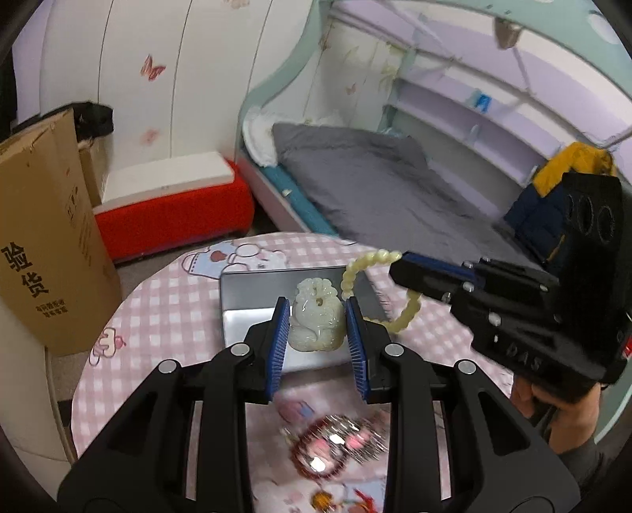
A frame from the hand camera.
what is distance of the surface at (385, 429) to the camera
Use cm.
about 18 cm
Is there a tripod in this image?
no
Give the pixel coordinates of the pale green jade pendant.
(316, 322)
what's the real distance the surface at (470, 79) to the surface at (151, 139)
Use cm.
about 193 cm
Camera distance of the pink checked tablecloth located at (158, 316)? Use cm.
about 21 cm
